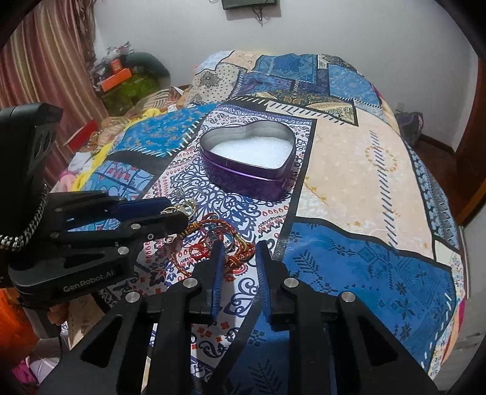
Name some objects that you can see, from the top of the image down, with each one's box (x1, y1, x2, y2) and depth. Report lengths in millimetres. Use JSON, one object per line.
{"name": "orange box", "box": [110, 59, 122, 74], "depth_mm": 997}
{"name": "orange box", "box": [99, 68, 132, 92], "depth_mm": 1087}
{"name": "silver ring", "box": [204, 226, 235, 252], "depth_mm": 147}

